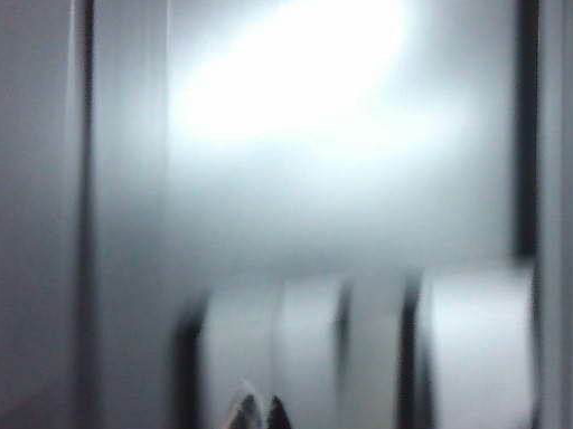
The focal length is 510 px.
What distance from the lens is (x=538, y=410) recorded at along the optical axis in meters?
0.28

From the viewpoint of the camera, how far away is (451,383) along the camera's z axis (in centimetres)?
25.5

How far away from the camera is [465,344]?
0.849 ft

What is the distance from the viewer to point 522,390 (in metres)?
0.28

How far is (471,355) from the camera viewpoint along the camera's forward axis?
260 millimetres

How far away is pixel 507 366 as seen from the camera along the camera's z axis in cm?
26.9

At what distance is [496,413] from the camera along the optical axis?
26.8cm
